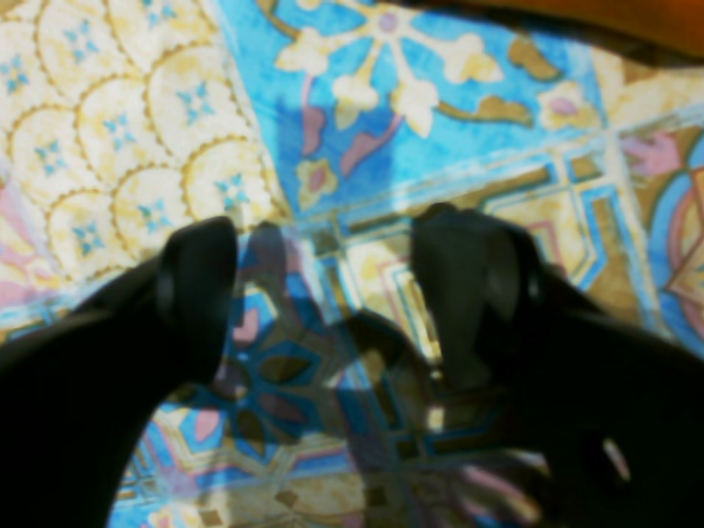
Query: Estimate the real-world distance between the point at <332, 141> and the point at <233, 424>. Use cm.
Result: 11.1 cm
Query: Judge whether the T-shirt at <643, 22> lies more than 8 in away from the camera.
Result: no
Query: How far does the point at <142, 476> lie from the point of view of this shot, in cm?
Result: 16.4 cm
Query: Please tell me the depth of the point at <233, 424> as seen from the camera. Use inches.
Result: 6.0 in
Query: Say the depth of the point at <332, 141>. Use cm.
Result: 12.2 cm
